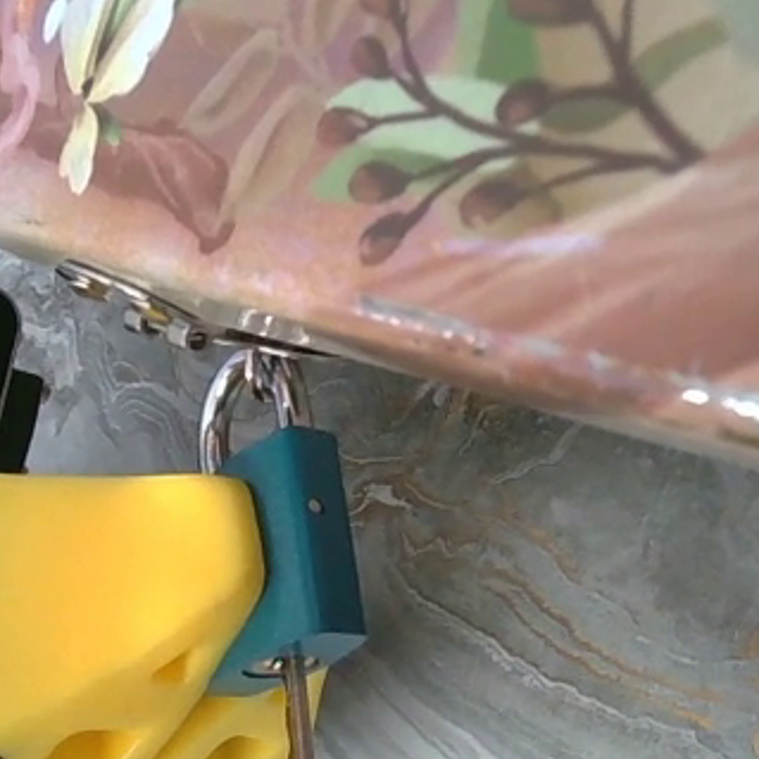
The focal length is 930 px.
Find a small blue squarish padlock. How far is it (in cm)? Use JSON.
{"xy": [310, 612], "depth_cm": 9.7}
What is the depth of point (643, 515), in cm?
13.3
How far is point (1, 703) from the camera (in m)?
0.095
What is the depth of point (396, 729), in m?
0.165
